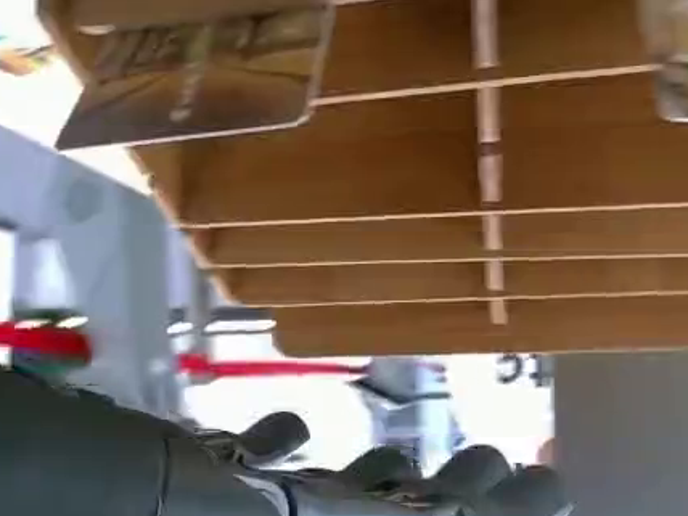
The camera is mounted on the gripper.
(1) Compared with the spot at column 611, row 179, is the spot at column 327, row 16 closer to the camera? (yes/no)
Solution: Yes.
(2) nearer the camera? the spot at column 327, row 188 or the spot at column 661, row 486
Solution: The spot at column 327, row 188.
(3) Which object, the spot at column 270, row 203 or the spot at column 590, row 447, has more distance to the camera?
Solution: The spot at column 590, row 447.
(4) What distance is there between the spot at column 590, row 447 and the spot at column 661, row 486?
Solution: 0.043m.
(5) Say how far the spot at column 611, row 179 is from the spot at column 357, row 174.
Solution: 0.078m.
